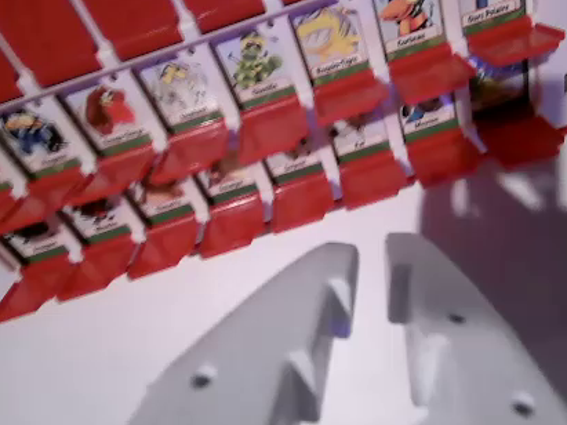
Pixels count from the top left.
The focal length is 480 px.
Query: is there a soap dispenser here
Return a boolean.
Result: false
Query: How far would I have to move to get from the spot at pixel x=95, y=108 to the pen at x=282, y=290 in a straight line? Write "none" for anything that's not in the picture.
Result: none
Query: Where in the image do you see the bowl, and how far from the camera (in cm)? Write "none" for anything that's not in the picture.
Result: none
